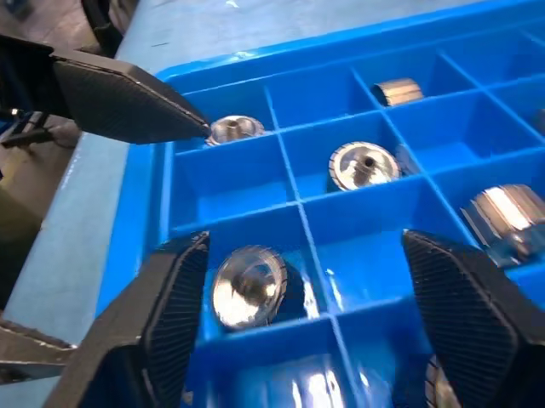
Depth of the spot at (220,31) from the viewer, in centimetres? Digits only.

41.2

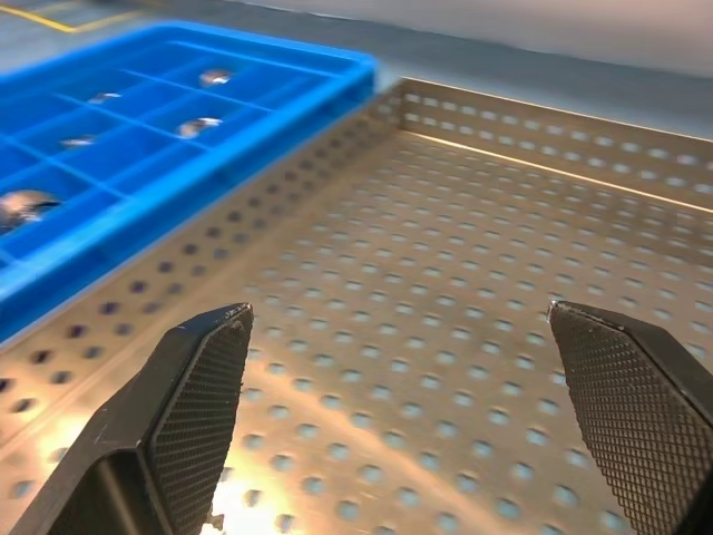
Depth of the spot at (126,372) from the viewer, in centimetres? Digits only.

21.4

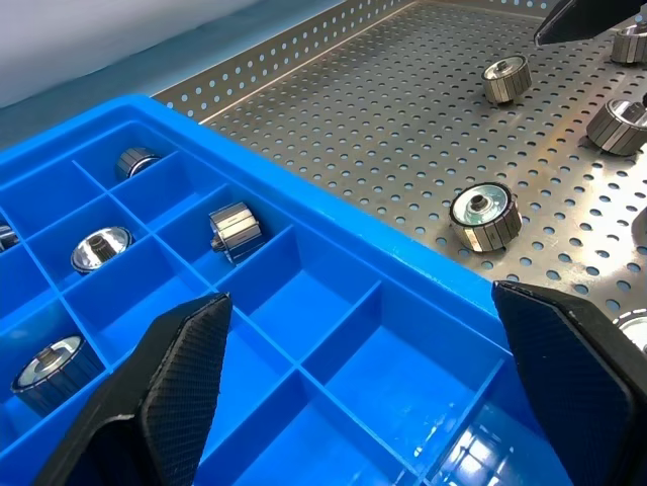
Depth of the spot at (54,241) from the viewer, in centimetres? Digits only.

23.1

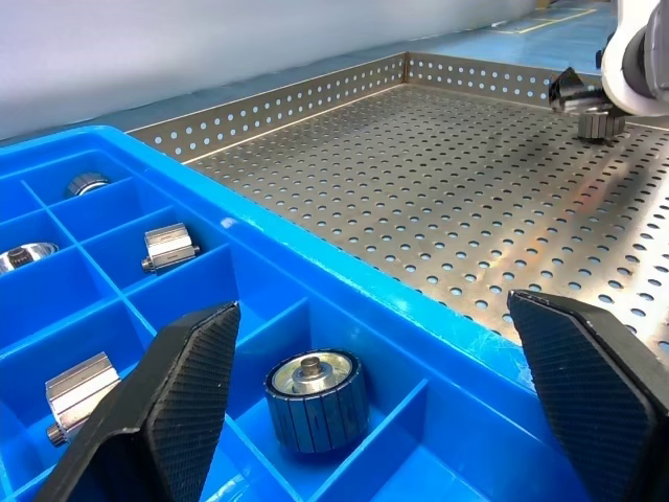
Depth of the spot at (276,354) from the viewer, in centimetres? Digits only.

16.2

